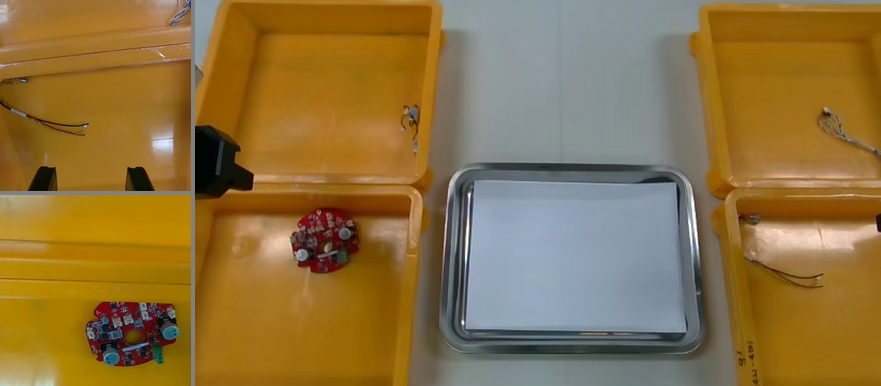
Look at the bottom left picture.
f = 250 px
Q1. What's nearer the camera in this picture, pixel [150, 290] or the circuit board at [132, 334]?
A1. pixel [150, 290]

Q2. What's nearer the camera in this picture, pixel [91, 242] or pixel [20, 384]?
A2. pixel [91, 242]

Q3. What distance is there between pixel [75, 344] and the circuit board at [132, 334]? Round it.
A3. 6 centimetres

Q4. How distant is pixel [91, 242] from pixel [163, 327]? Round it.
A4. 11 centimetres

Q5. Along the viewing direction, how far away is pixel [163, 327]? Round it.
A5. 24 centimetres

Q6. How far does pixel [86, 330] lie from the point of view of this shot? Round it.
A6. 26 centimetres

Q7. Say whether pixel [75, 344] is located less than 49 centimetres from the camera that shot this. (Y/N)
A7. Y

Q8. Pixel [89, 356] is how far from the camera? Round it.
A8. 27 centimetres

